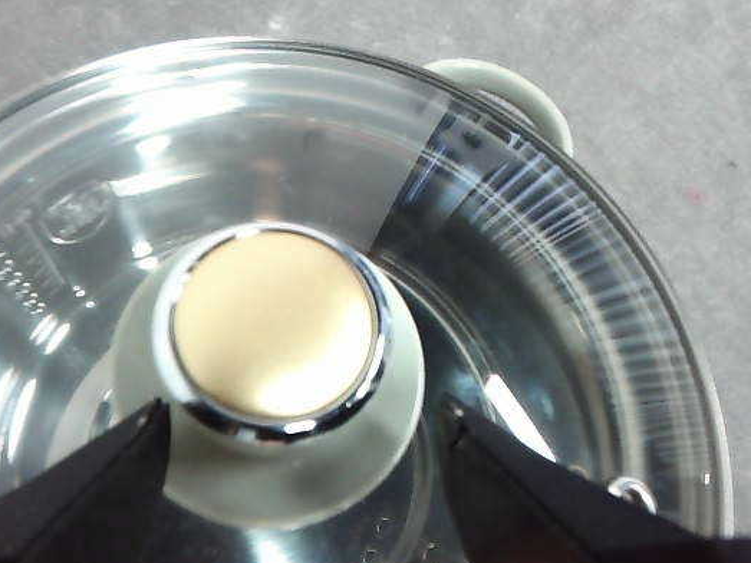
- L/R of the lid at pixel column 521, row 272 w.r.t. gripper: Right.
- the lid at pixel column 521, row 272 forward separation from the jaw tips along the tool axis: 9.3 centimeters.
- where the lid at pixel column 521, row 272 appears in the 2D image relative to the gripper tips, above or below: Above.
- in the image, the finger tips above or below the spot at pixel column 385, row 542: Above.
